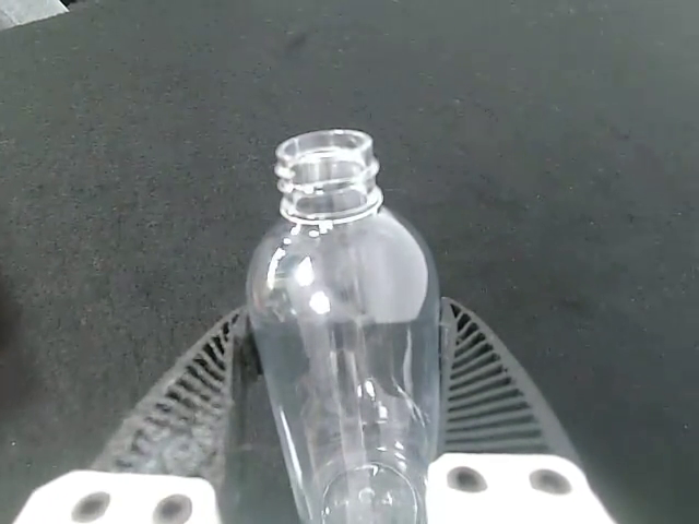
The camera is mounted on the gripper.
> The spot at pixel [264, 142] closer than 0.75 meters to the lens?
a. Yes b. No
a. Yes
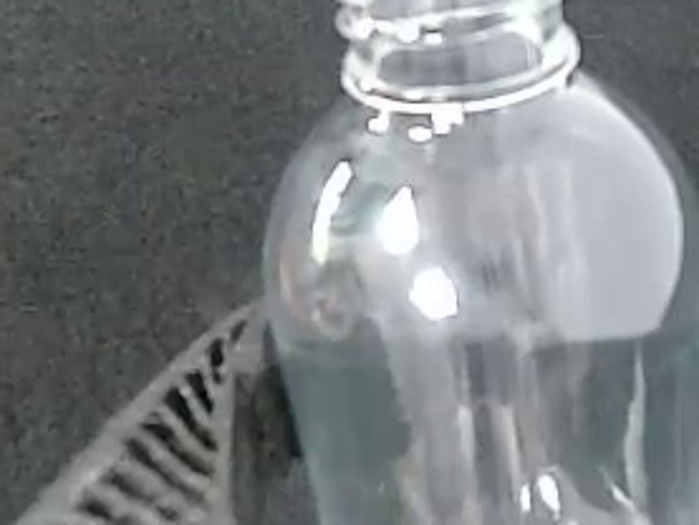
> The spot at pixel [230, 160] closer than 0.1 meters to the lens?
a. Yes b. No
b. No
